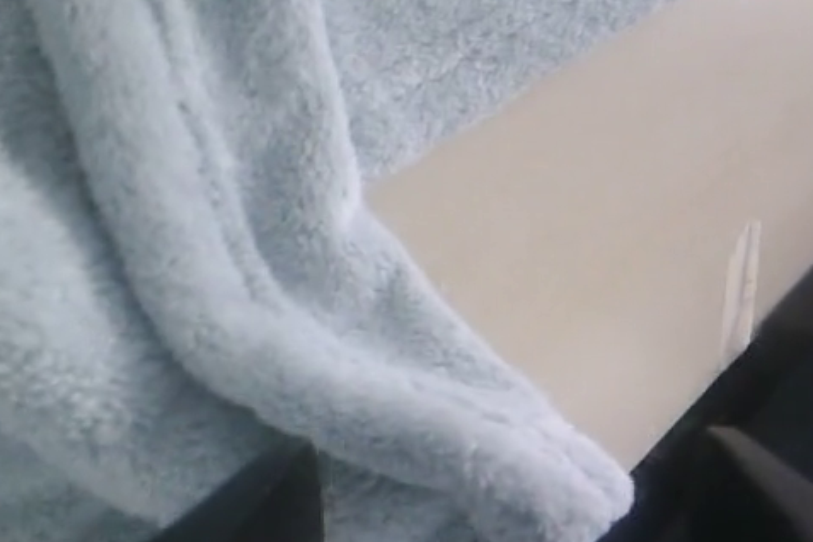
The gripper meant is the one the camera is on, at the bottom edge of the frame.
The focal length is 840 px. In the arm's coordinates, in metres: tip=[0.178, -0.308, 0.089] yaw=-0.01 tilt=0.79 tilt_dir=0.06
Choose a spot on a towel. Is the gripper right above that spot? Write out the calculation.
Towel: at (167, 278)
Spot straight below the gripper: (322, 423)
Gap right in the image: about -0.012 m
Gap up in the image: about 0.024 m
Image right, in the arm's axes = (cos(yaw), sin(yaw)) = (cos(-0.01), sin(-0.01)) = (1.000, -0.010)
Image up, in the arm's axes = (-sin(yaw), cos(yaw)) = (0.010, 1.000)
Move = gap right * image right + gap up * image up = -0.012 * (1.000, -0.010) + 0.024 * (0.010, 1.000) = (-0.012, 0.024) m
Target = tip + move = (0.178, -0.308) + (-0.012, 0.024) = (0.166, -0.284) m
Length of the move = sqrt((-0.012)^2 + 0.024^2) = 0.027 m
Lined up (within 0.02 m)? 0.027 >= 0.02, so no
